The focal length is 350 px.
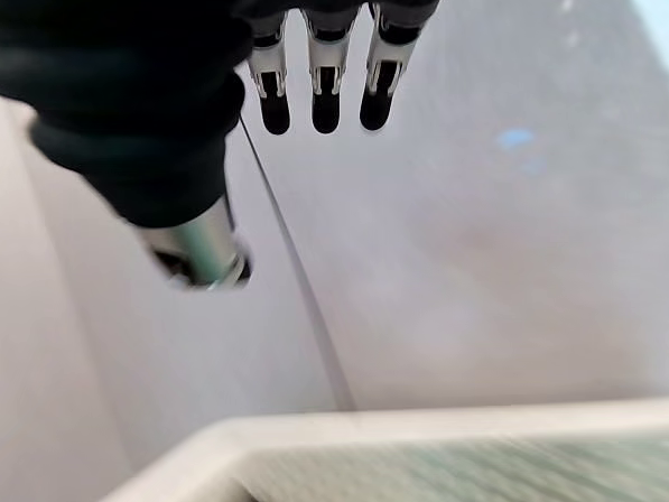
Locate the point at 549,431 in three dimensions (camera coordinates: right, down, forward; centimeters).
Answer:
(12.3, 10.4, 20.8)

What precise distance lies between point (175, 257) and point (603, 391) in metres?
0.408

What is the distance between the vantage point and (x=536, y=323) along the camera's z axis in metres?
0.387

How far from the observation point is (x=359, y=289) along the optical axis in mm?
478

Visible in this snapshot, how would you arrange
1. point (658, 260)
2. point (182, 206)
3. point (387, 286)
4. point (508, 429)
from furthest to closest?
point (387, 286), point (658, 260), point (508, 429), point (182, 206)

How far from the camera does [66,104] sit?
0.207ft

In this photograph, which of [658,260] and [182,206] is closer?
[182,206]

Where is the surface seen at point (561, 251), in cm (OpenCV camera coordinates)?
(22.9, 0.1, 37.3)

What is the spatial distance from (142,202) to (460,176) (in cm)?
38.5

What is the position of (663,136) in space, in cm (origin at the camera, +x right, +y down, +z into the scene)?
(28.7, -10.0, 32.6)

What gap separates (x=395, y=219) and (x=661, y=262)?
25.0 cm

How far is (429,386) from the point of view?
1.461 ft

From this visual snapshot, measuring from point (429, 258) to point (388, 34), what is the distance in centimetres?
31.2

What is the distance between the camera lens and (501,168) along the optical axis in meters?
0.395

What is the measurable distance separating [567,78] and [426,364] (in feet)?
1.114

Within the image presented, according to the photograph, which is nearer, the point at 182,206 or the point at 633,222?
the point at 182,206

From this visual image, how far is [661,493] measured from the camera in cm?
17.3

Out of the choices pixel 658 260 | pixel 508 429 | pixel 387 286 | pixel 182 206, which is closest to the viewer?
pixel 182 206

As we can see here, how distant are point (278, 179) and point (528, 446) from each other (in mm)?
423

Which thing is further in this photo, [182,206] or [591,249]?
[591,249]

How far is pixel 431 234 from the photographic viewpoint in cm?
43.3

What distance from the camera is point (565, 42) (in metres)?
0.363

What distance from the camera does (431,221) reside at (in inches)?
16.99
